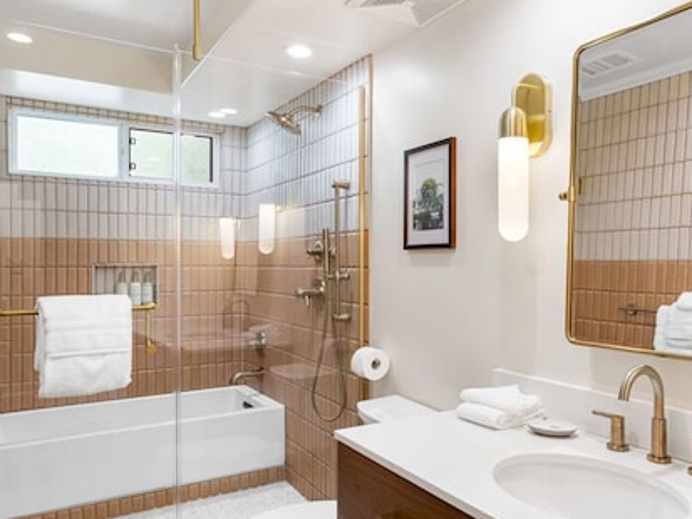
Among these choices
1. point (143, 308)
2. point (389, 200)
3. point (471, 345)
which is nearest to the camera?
point (471, 345)

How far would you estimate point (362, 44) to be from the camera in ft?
7.91

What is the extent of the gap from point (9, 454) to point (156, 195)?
4.51 feet

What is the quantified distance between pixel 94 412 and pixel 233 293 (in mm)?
965

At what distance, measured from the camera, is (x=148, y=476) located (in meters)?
2.90

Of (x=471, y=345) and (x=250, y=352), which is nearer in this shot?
(x=471, y=345)

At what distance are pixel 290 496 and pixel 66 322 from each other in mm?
1343

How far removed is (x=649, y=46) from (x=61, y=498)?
305cm

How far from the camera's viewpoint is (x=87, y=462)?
284 cm

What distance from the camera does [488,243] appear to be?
1.84 meters

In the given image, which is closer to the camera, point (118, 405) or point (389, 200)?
point (389, 200)

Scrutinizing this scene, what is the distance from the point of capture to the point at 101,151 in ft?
9.91

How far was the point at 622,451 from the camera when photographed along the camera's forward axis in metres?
1.28

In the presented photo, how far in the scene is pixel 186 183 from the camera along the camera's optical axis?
259cm

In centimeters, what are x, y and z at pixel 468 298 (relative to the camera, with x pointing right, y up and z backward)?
(44, -14, -192)

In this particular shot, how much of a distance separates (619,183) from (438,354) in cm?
95

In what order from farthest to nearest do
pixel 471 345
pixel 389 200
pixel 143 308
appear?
pixel 143 308 → pixel 389 200 → pixel 471 345

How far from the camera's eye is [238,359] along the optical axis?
264 cm

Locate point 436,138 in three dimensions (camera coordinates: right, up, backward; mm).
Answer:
(348, 461, -2084)

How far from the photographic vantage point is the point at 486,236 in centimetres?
185

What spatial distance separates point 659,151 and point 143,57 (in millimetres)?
2662

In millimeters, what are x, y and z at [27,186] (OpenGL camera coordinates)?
(-1509, 349, -2860)

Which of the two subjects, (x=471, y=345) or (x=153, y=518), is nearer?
(x=471, y=345)
